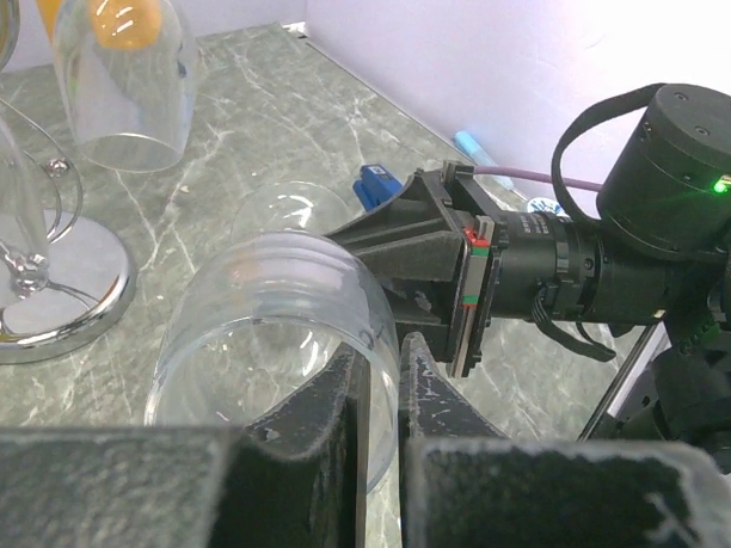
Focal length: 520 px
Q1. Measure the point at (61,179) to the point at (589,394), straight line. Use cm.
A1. Measured in 3D, the distance from the point at (61,179) to the point at (589,394) is 55cm.

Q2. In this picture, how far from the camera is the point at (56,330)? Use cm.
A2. The point at (56,330) lies at roughly 40cm from the camera.

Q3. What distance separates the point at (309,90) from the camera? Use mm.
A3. The point at (309,90) lies at roughly 727mm from the camera.

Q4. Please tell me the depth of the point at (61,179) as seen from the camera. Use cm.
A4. In this image, the depth of the point at (61,179) is roughly 52cm.

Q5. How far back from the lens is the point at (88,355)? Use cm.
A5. The z-distance from the camera to the point at (88,355) is 41cm.

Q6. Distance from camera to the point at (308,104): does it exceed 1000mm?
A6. No

